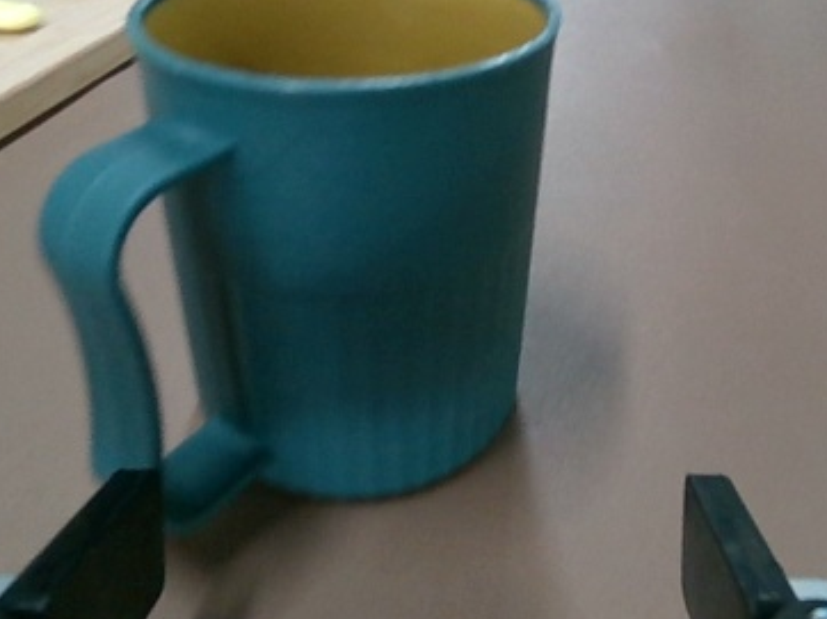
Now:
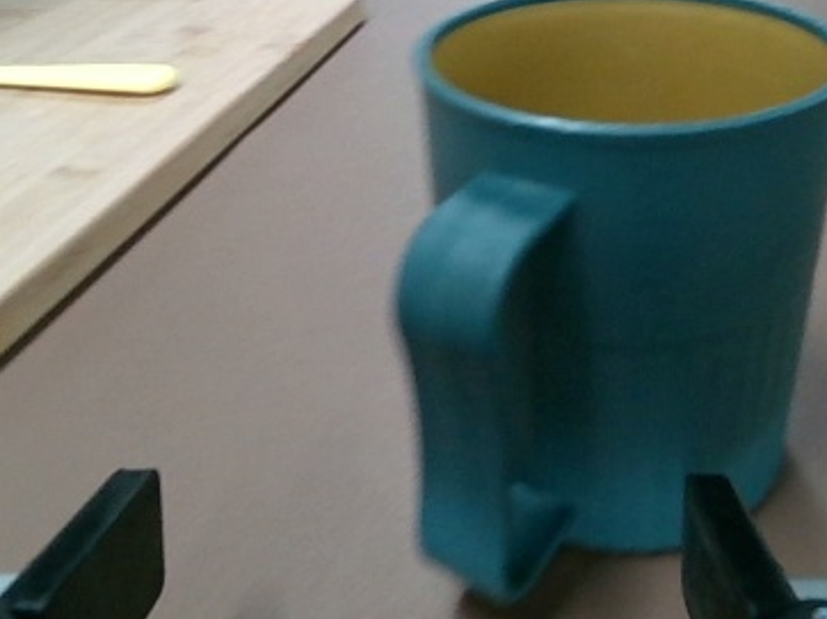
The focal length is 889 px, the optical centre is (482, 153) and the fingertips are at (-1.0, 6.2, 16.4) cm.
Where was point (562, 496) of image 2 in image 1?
[259, 438]
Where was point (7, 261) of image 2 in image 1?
out of view
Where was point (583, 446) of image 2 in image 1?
[270, 390]
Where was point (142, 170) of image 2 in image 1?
out of view
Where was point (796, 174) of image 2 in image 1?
[474, 137]
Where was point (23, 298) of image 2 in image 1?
out of view
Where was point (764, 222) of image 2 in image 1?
[435, 182]
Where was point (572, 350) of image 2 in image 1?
[248, 295]
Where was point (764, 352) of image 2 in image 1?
[453, 312]
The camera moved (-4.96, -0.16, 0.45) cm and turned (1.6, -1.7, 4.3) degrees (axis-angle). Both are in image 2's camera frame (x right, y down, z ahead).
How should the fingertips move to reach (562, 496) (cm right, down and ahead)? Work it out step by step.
Match in image 1: (259, 438)
Lens distortion: small
With the camera's turn undone = (259, 438) rotated by (-1.6, 1.7, -4.3) degrees = (308, 479)
Shift in x = 308 − 562 = -254 px
Pixels from centre = 308 − 482 = -174 px
Depth = (focal length × move right − pixels from centre × move ahead) / shift = (889 × (-4.96) − (-174) × 0.45) / (-254) = (-4409.44 − (-78.3)) / (-254) = -4331.14 / (-254) = 17.1 cm
Right of the camera = (x − centre x) × depth / focal length = (562 − 482) × 17.1 / 889 = 1.5 cm
Down from the camera = (y − centre y) × depth / focal length = (496 − 153) × 17.1 / 889 = 6.6 cm
Offset = (right, down, depth) − fingertips = (1.5, 6.6, 17.1) − (-1.0, 6.2, 16.4) = (2.5, 0.4, 0.7) cm
Between the fingers? maybe
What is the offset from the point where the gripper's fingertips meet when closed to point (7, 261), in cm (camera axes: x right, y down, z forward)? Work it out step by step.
Match in image 1: out of view, so can't triangulate
Estimated depth ≈ 24.9 cm
Right of the camera = (x − centre x) × depth / focal length = (7 − 482) × 24.9 / 889 = -13.3 cm
Down from the camera = (y − centre y) × depth / focal length = (261 − 153) × 24.9 / 889 = 3.0 cm
Offset = (right, down, depth) − fingertips = (-13.3, 3.0, 24.9) − (-1.0, 6.2, 16.4) = (-12.3, -3.2, 8.5) cm
Between the fingers? no
